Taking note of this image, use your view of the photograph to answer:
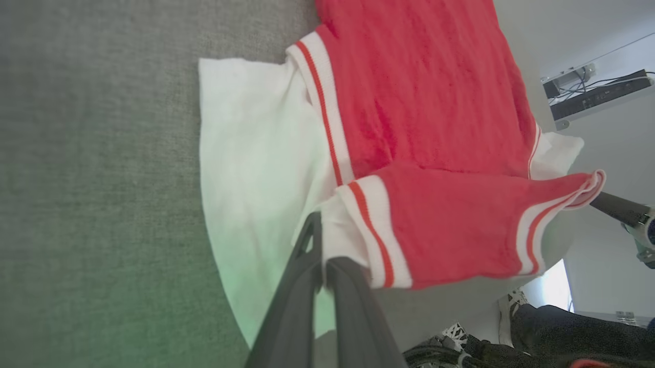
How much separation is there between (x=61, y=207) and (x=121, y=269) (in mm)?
29

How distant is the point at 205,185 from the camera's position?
10.8 centimetres

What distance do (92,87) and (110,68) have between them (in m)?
0.01

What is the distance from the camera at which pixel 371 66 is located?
0.16m

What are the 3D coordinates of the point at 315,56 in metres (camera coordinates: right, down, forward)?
(-0.006, -0.068, 0.141)

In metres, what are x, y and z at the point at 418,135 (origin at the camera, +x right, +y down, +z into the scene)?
(0.065, -0.029, 0.178)

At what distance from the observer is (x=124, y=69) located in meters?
0.10

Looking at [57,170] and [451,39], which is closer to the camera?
[57,170]

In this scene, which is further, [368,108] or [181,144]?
[368,108]

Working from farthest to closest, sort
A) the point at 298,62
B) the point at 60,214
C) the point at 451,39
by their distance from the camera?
1. the point at 451,39
2. the point at 298,62
3. the point at 60,214

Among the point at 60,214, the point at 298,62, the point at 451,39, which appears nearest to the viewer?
the point at 60,214

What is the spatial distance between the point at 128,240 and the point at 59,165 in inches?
1.36

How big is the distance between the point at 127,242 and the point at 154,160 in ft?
0.11

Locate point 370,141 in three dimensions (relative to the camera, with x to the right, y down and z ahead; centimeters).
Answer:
(2.7, -2.2, 15.3)

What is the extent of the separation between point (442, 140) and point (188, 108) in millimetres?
174

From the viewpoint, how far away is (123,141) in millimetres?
94

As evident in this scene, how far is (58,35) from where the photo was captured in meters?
0.09

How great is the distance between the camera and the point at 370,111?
0.16 meters

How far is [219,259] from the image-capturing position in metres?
0.11

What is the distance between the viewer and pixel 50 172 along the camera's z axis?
0.269ft

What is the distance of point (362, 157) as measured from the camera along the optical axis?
0.15 m

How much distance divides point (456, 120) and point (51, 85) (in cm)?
24.2

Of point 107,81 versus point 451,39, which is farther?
point 451,39
